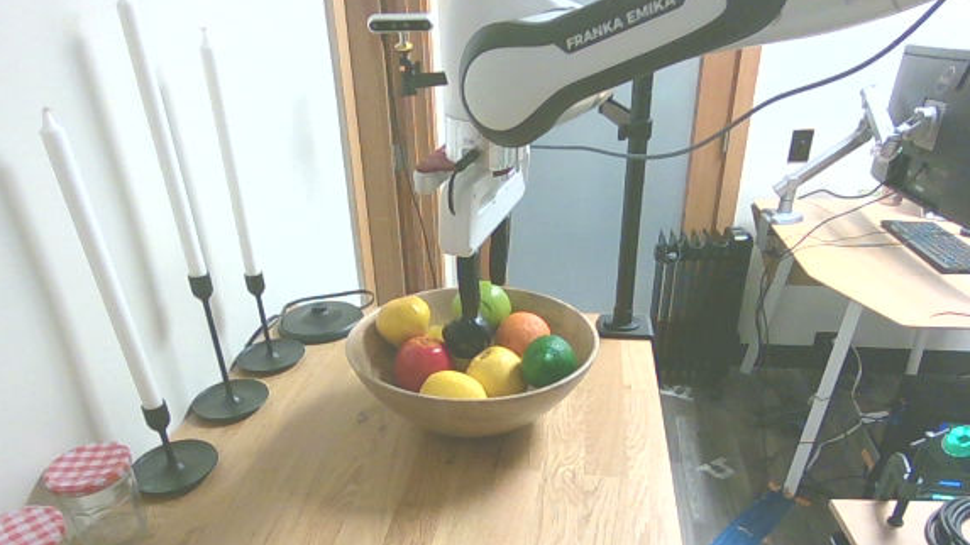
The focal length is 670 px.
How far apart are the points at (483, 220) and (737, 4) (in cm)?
31.3
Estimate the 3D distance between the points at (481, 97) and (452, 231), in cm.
15.6
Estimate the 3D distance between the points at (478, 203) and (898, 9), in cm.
36.0
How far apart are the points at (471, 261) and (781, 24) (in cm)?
36.2
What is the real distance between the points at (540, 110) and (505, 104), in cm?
2.9
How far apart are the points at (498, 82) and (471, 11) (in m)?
0.129
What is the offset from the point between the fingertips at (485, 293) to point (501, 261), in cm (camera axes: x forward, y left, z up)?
1.2, -2.2, 4.2
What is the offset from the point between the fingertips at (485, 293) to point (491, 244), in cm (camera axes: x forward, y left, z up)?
0.5, -0.9, 6.2
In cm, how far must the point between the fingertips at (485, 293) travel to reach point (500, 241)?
6.7
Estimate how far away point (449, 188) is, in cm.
65.4
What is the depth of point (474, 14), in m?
0.615
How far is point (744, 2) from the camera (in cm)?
44.1
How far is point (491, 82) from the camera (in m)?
0.539
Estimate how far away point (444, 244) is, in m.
0.694
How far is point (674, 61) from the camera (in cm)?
48.0
